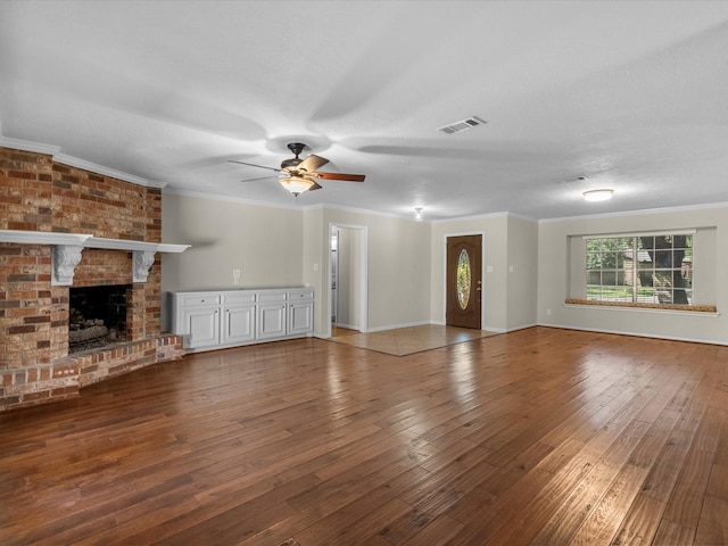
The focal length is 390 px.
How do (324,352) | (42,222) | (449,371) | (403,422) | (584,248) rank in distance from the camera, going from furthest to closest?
(584,248)
(324,352)
(449,371)
(42,222)
(403,422)

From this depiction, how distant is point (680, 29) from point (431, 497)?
2.61 metres

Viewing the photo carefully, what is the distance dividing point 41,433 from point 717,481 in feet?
14.4

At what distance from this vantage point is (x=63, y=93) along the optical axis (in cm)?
255

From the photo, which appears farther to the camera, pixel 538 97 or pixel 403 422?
pixel 403 422

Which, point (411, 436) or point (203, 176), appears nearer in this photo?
point (411, 436)

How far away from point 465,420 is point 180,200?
187 inches

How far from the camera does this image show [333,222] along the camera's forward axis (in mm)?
6762

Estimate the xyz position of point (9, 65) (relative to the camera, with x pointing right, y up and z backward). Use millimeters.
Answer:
(-1992, 1167, -2191)

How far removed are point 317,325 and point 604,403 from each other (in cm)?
438

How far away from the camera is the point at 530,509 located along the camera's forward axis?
77.2 inches

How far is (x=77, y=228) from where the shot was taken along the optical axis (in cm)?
409

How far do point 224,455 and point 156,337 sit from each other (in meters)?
3.09

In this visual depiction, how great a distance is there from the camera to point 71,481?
2.19 metres

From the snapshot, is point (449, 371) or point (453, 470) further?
point (449, 371)

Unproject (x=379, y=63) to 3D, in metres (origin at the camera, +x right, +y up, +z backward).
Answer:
(0.09, 1.16, -2.16)

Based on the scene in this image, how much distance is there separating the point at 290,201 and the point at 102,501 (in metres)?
5.02

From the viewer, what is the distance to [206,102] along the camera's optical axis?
267 cm

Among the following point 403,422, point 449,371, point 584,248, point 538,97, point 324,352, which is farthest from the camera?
point 584,248

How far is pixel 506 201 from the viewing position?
6305 millimetres

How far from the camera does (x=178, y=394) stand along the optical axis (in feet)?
12.2

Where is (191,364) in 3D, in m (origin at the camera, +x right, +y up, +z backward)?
(-2.14, -1.14, -4.84)

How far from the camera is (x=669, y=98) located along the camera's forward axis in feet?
8.41
